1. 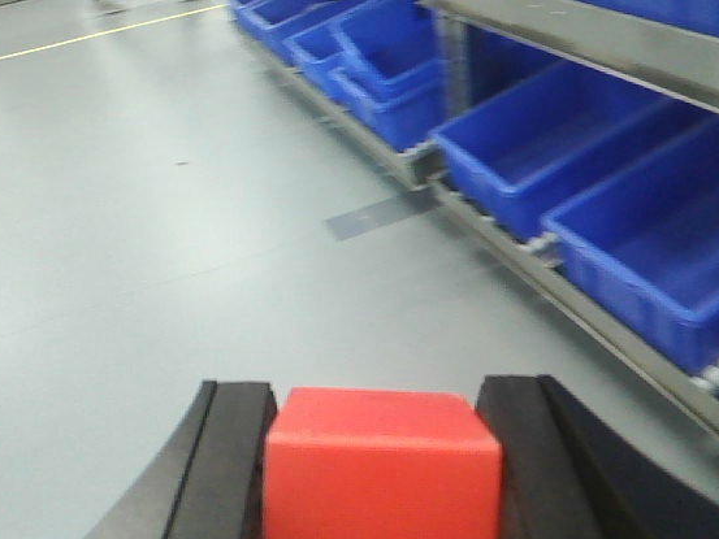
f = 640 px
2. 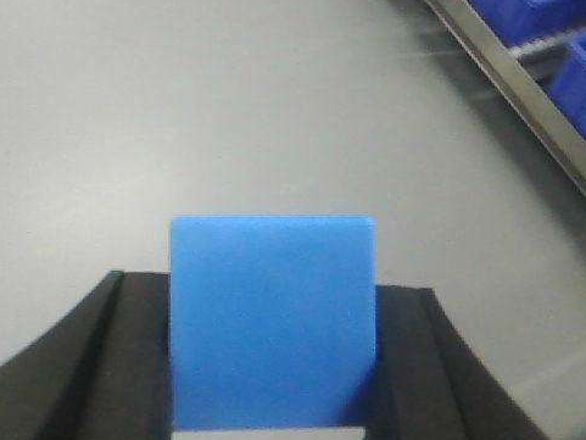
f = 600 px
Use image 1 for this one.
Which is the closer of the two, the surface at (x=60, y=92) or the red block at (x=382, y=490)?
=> the red block at (x=382, y=490)
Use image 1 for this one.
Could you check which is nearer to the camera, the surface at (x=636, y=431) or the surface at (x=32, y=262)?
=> the surface at (x=636, y=431)
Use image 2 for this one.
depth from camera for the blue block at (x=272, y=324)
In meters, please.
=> 0.11 m
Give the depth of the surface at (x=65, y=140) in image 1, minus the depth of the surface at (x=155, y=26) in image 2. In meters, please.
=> 1.73 m
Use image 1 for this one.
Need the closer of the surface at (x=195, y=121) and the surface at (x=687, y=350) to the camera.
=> the surface at (x=687, y=350)
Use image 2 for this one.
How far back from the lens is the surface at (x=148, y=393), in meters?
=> 0.09 m
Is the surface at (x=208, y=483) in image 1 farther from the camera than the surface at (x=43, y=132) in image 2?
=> nope
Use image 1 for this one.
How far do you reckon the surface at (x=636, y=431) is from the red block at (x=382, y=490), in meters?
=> 1.46 m
